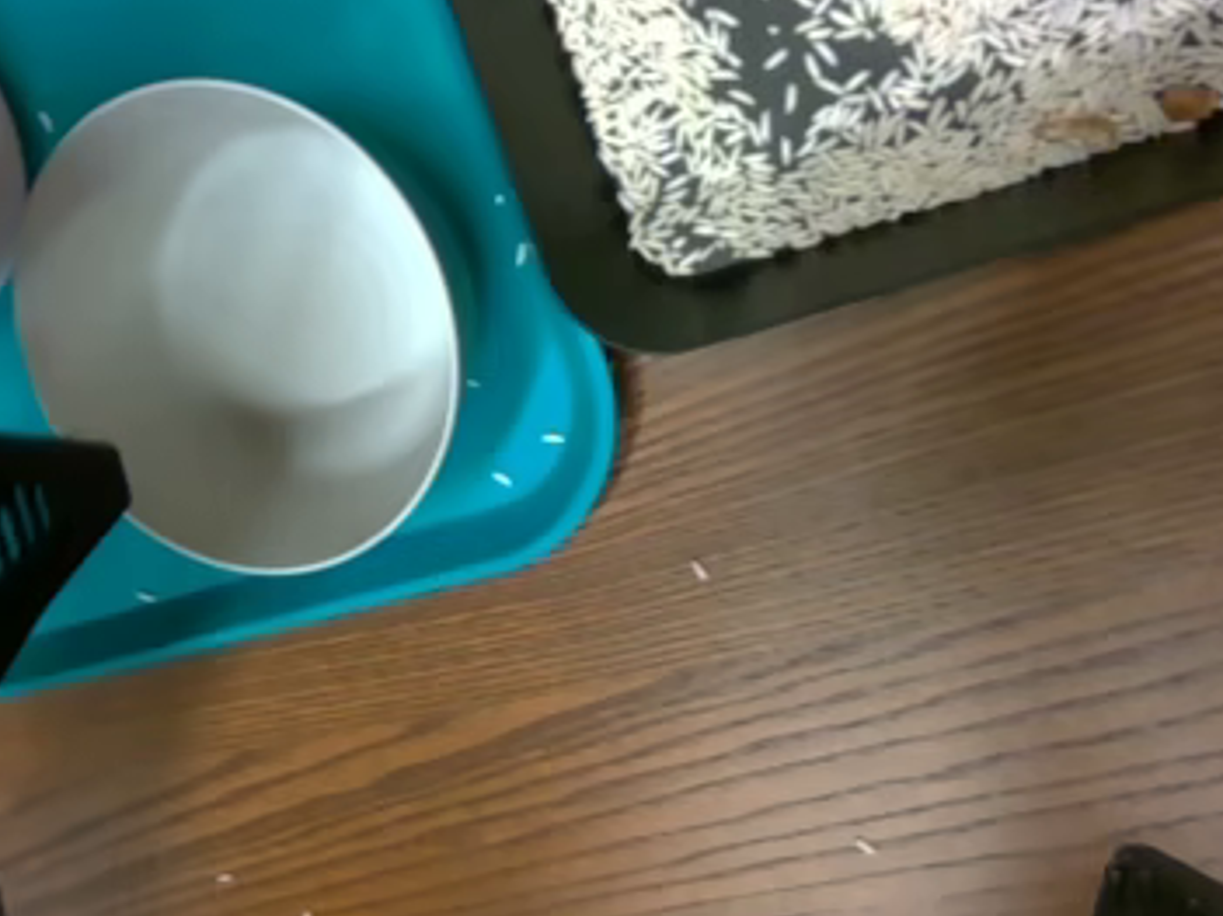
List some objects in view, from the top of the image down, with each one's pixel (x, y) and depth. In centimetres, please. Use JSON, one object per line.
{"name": "brown rock", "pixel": [1186, 106], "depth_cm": 23.2}
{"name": "brown rock", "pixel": [1088, 130], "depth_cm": 23.9}
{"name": "white cup", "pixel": [217, 287], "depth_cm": 31.2}

